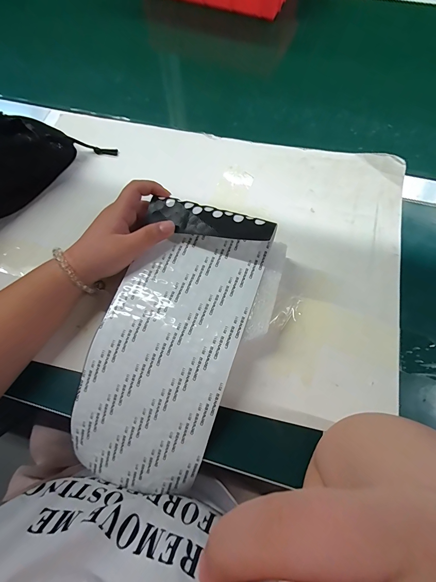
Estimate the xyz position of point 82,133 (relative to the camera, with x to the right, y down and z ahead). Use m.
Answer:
(-0.192, -0.224, 0.411)

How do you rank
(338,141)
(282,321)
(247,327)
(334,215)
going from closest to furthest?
(247,327) → (282,321) → (334,215) → (338,141)

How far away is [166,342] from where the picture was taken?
27.3 cm

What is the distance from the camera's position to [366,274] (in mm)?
336

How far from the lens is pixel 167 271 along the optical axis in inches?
11.69

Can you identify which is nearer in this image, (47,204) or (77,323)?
(77,323)

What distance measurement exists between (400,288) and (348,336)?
0.084m

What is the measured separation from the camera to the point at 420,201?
365mm

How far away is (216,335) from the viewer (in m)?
0.271

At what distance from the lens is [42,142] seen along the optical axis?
360mm

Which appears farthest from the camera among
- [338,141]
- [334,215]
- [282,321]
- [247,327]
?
[338,141]

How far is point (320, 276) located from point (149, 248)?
19.5 cm

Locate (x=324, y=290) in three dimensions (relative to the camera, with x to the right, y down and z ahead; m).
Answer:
(0.121, -0.001, 0.330)

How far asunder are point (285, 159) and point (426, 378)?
1.010ft

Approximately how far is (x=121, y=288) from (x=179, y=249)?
71 millimetres

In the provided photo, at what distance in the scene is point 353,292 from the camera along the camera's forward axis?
1.081 feet

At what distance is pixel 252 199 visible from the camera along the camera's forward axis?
373 mm

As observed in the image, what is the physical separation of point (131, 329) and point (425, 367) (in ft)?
0.989

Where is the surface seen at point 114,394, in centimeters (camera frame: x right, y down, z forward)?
(-10.0, 9.9, 27.8)

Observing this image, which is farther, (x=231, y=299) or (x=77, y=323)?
(x=77, y=323)

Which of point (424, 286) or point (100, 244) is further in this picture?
point (424, 286)

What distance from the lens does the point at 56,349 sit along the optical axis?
12.32 inches
